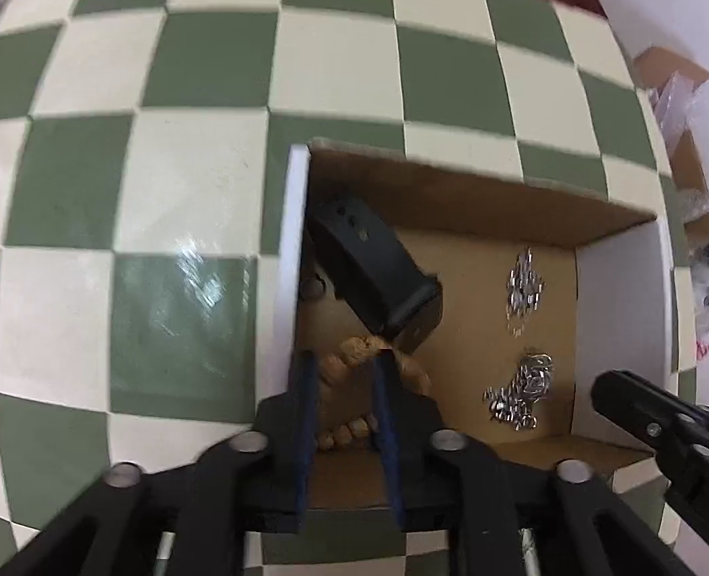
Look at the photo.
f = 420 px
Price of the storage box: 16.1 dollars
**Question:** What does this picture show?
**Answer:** It shows a black gripper over an open box holding a few small accessories on a checkered surface.

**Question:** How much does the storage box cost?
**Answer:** 16.1 dollars

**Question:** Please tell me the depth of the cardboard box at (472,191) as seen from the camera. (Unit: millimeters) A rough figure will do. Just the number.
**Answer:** 160

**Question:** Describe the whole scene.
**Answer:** An open cardboard box sits on a surface with a green and cream checkered pattern. Inside it are a black watch-like band, a brown beaded loop and two small piles of shiny silver pieces. The black fingers of a gripper reach in from the bottom of the view.

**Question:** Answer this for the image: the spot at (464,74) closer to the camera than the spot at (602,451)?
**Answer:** no

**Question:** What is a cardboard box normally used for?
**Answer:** It is used for storing or carrying things.

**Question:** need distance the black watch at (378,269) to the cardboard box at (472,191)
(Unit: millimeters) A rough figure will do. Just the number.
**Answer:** 51

